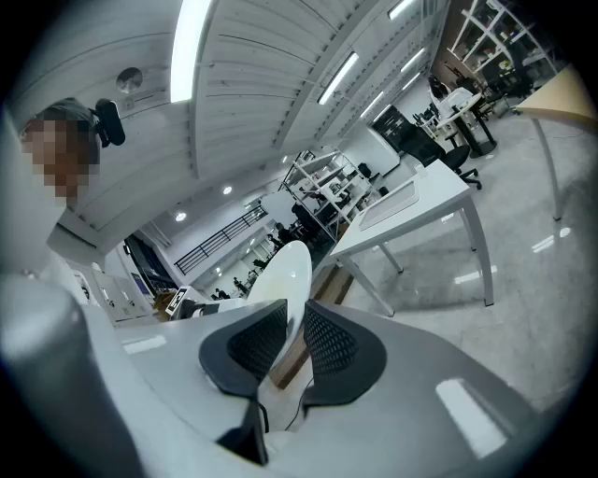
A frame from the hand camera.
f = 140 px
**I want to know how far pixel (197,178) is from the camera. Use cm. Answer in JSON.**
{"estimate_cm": 172.8}

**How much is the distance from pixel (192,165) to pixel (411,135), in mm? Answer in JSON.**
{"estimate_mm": 2891}

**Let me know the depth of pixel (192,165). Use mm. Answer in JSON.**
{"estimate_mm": 1563}

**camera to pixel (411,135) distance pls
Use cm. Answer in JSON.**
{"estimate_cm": 124.0}

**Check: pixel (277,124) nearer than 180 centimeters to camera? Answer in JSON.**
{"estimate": false}

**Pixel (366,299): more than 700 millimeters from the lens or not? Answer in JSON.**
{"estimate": true}

